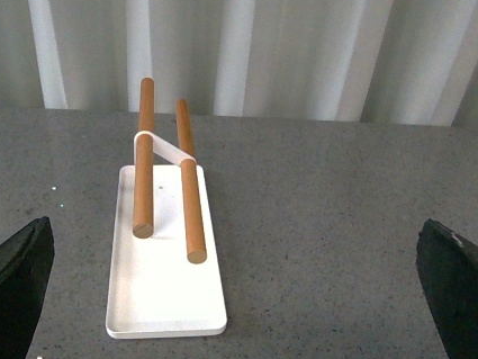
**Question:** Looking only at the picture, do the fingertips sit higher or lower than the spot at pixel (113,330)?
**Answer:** The fingertips are higher in the picture.

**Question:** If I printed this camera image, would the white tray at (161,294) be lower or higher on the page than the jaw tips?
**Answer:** The white tray at (161,294) is lower in the camera image.

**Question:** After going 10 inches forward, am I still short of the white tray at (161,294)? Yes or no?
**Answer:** no

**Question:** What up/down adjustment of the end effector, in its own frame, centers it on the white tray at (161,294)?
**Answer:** Move the gripper 26.3 centimeters down.

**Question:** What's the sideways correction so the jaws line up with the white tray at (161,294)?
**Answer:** Should be 3.5 centimeters to the left.

